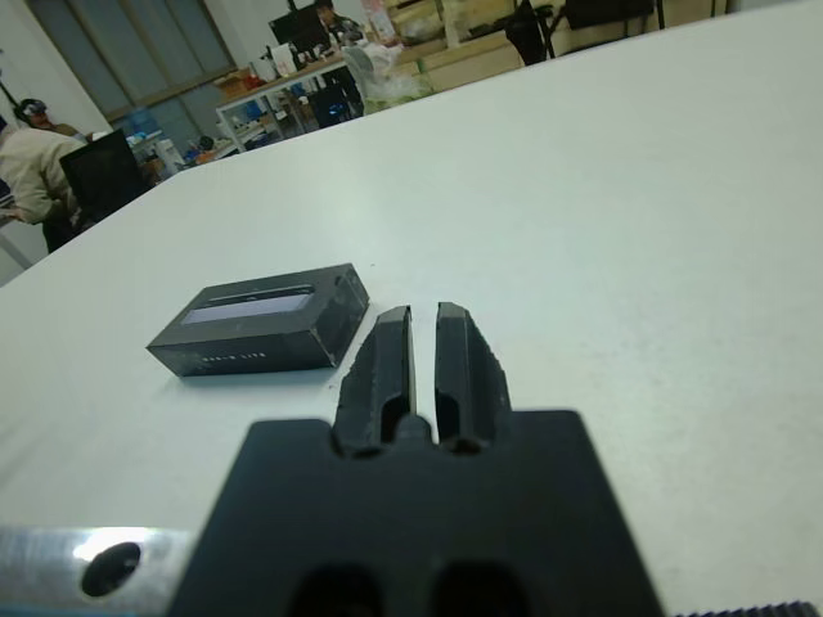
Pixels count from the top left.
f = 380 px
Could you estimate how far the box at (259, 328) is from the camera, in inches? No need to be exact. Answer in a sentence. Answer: Looking through the camera, the box at (259, 328) is about 7 inches away.
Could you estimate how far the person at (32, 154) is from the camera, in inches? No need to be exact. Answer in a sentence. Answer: Looking through the camera, the person at (32, 154) is about 62 inches away.
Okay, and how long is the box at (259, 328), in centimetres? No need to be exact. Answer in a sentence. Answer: Based on the photo, the length of the box at (259, 328) is estimated at 12 centimetres.
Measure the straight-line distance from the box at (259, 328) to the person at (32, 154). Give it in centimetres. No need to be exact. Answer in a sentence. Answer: The real-world distance between the box at (259, 328) and the person at (32, 154) is approximately 224 centimetres.
